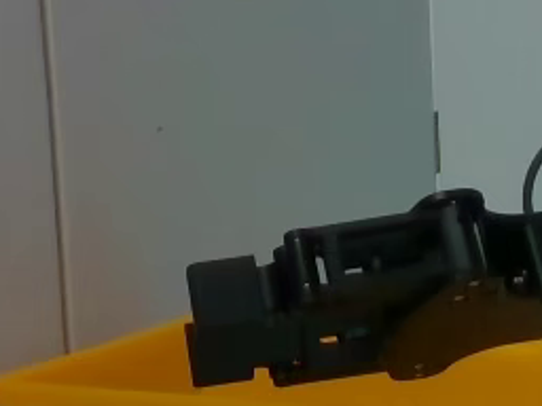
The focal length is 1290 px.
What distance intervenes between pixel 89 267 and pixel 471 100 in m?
0.403

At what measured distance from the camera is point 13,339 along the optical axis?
553mm

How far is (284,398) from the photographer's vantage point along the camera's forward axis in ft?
1.934

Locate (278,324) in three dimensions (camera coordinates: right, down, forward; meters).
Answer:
(0.002, 0.035, 0.373)

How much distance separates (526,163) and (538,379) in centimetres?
40.2

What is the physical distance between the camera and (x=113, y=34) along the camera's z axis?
60.8cm

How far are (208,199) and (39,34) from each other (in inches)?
5.81

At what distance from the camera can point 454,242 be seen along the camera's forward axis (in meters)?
0.358

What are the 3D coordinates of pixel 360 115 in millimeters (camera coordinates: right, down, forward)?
(58, -57, 824)

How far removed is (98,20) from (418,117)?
0.351 metres

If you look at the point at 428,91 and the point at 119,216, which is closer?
the point at 119,216

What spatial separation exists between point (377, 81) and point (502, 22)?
11.7 cm

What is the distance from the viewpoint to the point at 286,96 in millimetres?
745

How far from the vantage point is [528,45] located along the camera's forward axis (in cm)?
89.4

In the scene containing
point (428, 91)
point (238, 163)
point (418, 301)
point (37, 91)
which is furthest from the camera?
point (428, 91)

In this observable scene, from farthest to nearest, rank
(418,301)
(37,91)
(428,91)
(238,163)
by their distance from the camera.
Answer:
(428,91) > (238,163) > (37,91) > (418,301)

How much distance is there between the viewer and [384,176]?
85.5cm

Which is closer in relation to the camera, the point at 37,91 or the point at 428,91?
the point at 37,91

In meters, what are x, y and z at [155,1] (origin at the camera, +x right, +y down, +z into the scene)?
(-0.056, -0.099, 0.636)

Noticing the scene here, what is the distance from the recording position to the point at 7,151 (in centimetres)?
54.9

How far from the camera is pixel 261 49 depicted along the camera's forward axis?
2.359 feet

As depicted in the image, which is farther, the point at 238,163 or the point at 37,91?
the point at 238,163

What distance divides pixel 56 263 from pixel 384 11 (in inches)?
14.17
